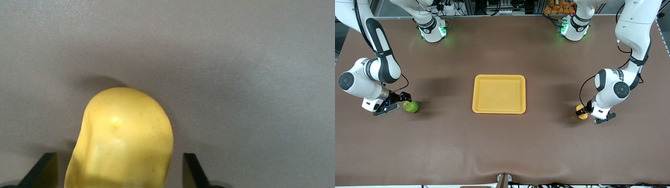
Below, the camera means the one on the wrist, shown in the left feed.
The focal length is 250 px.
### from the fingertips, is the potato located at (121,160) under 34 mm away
no

